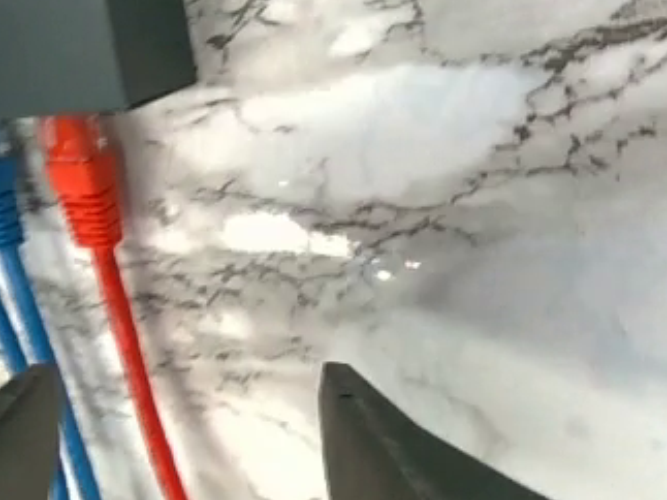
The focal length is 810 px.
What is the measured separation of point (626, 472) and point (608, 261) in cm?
4.3

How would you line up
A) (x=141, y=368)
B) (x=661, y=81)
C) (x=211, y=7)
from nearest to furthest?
(x=661, y=81), (x=211, y=7), (x=141, y=368)

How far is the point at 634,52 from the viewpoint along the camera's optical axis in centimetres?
13.4

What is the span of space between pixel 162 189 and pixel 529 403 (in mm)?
91

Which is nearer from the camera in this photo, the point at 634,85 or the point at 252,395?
the point at 634,85

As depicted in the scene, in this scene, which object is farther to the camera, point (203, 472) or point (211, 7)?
point (203, 472)

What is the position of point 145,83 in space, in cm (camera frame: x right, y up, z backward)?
(-3.5, 3.1, -15.0)

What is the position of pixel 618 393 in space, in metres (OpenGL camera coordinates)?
(0.052, -0.026, -0.156)

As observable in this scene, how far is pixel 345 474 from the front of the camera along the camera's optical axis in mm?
126

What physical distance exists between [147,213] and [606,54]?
0.102 m

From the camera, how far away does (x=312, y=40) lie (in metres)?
0.154

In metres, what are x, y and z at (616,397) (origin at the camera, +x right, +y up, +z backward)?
(0.051, -0.027, -0.156)

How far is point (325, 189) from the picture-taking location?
0.165 metres

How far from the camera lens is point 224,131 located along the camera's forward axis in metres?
0.170

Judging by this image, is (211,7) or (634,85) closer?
(634,85)

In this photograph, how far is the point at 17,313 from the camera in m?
0.199

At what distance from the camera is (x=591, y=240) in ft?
0.484

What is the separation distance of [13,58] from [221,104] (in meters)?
0.043

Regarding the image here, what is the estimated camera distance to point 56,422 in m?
0.144

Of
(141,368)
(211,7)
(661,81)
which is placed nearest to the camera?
(661,81)

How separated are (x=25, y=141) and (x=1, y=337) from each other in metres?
0.052

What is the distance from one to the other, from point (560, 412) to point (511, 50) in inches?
2.73

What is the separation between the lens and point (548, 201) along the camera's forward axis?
0.486 feet
